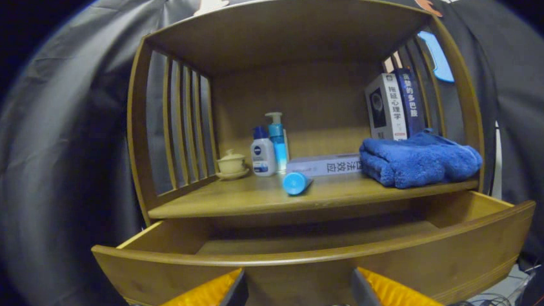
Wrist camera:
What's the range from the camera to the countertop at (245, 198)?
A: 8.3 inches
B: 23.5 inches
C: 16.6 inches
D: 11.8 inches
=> D
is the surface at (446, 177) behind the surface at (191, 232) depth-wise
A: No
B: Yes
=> A
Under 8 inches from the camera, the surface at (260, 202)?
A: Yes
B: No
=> B
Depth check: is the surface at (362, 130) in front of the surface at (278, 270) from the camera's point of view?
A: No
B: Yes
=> A
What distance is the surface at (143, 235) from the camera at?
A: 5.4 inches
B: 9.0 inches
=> B
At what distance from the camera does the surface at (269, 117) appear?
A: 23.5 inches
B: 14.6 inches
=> A
